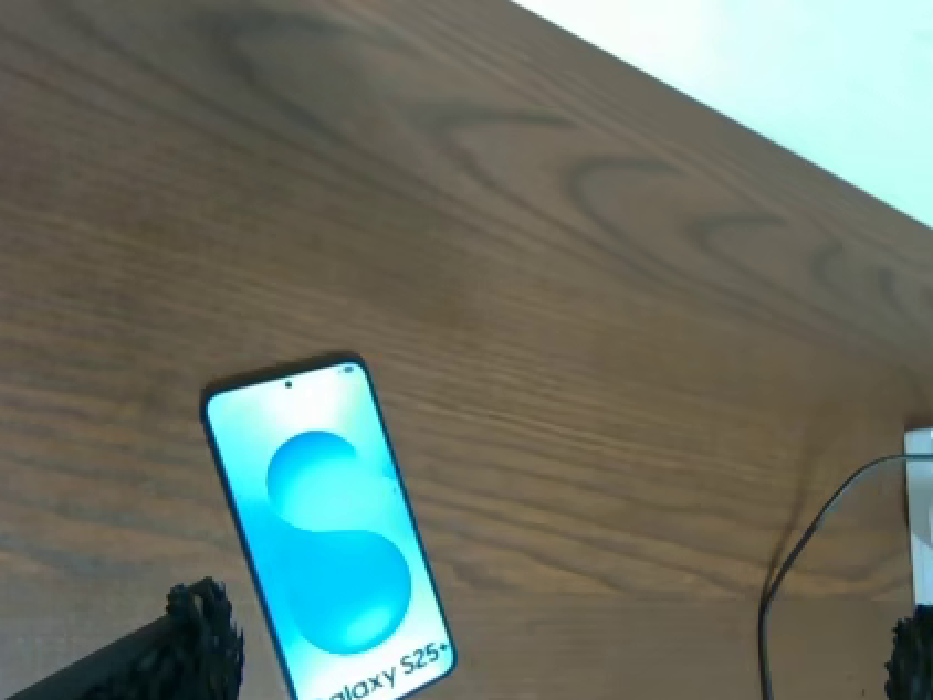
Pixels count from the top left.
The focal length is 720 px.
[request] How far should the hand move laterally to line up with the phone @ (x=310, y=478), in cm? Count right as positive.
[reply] -11.3
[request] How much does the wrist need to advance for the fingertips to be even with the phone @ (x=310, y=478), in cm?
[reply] 20.0
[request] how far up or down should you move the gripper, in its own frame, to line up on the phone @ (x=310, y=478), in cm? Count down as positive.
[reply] 10.0
